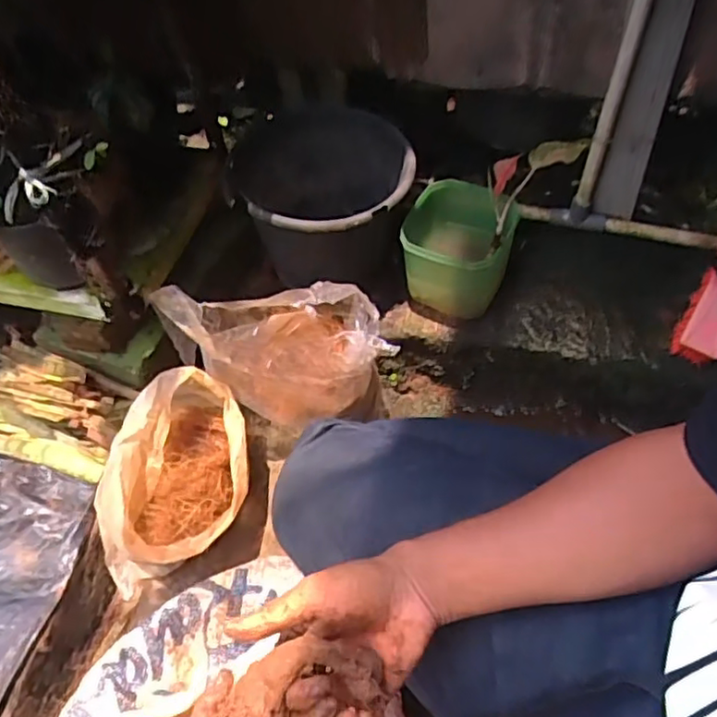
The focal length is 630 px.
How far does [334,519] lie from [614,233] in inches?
28.46

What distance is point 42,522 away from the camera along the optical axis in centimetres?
87.1

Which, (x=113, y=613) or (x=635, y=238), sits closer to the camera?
(x=113, y=613)

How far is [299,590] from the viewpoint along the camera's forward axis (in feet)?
1.369

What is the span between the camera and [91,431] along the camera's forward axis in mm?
933

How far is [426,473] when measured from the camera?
597 mm

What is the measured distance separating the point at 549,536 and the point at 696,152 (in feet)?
3.440

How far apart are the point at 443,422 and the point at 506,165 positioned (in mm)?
455

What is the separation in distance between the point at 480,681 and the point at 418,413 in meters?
0.645

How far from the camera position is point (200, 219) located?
3.509ft

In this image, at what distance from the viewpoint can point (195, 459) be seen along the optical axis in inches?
30.67

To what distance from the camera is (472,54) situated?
3.139 ft

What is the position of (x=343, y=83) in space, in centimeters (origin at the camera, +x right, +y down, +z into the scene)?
(-3.2, -57.6, 131.9)

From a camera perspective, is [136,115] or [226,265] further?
[226,265]

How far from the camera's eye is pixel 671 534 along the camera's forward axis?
0.415m

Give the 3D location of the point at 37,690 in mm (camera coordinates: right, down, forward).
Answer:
(-410, 424, 803)

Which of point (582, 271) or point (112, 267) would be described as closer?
point (112, 267)

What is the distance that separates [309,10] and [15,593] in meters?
1.242

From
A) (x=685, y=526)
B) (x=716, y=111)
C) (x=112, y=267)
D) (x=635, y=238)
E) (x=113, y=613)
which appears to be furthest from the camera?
(x=716, y=111)

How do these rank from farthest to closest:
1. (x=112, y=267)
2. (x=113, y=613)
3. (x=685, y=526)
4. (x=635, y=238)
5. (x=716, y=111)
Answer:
(x=716, y=111) → (x=635, y=238) → (x=113, y=613) → (x=112, y=267) → (x=685, y=526)

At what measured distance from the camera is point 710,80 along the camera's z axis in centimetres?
86.8

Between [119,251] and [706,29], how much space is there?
811 mm

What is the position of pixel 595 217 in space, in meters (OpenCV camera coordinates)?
(0.384, -0.228, 1.018)
